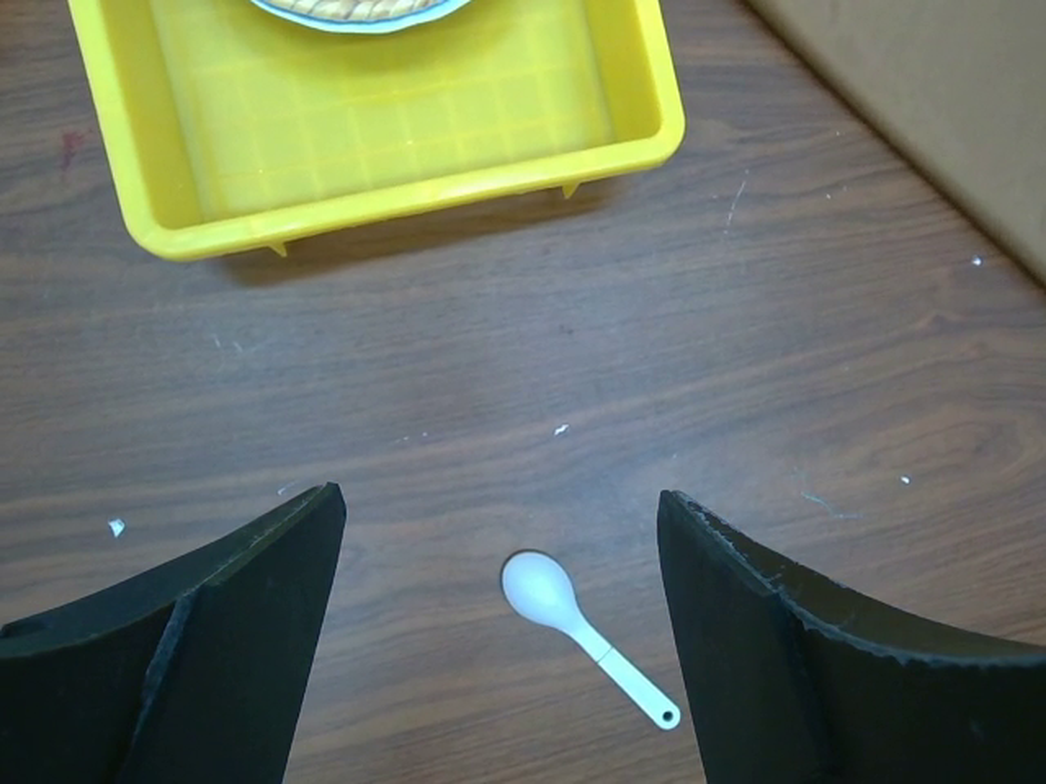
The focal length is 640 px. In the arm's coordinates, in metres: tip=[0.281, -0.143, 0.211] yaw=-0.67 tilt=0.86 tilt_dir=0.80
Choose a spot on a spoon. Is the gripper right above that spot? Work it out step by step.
Spoon: at (535, 583)
Spot straight below the gripper: (468, 446)
Gap right in the picture: about 0.037 m
Gap up in the picture: about -0.074 m
Picture right, in the arm's axes = (cos(yaw), sin(yaw)) = (cos(-0.67), sin(-0.67)) = (0.784, -0.621)
Picture up, in the arm's axes = (-sin(yaw), cos(yaw)) = (0.621, 0.784)
Move = gap right * picture right + gap up * picture up = 0.037 * (0.784, -0.621) + (-0.074) * (0.621, 0.784) = (-0.017, -0.081) m
Target = tip + move = (0.281, -0.143) + (-0.017, -0.081) = (0.264, -0.224) m
Length of the move = sqrt((-0.017)^2 + (-0.081)^2) = 0.083 m
Lined up (within 0.02 m)? 0.083 >= 0.02, so no
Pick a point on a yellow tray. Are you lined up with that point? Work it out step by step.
Yellow tray: at (259, 131)
Spot straight below the gripper: (468, 446)
Gap right in the picture: about -0.107 m
Gap up in the picture: about 0.161 m
Picture right, in the arm's axes = (cos(yaw), sin(yaw)) = (cos(-0.67), sin(-0.67)) = (0.784, -0.621)
Picture up, in the arm's axes = (-sin(yaw), cos(yaw)) = (0.621, 0.784)
Move = gap right * picture right + gap up * picture up = -0.107 * (0.784, -0.621) + 0.161 * (0.621, 0.784) = (0.016, 0.193) m
Target = tip + move = (0.281, -0.143) + (0.016, 0.193) = (0.297, 0.050) m
Length of the move = sqrt(0.016^2 + 0.193^2) = 0.194 m
Lined up (within 0.02 m)? 0.194 >= 0.02, so no
